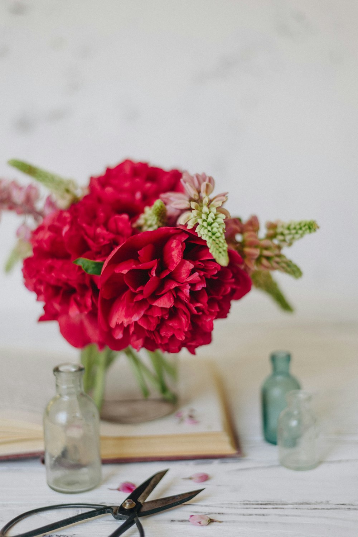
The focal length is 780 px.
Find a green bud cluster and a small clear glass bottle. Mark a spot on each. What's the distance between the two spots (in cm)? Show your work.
Green bud cluster: pixel (51, 182), depth ≈ 66.3 cm
Small clear glass bottle: pixel (71, 434), depth ≈ 60.2 cm
Gap in the image plane ≈ 20.3 cm
Depth gap = 66.3 − 60.2 = 6.1 cm
Straight-line distance = √(gap in the image plane² + depth gap²) = √(20.3² + 6.1²) = 21.2 cm
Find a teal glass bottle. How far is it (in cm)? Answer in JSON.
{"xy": [276, 393], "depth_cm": 68.1}
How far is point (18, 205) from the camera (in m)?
0.70
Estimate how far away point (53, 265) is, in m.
0.59
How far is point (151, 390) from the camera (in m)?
0.75
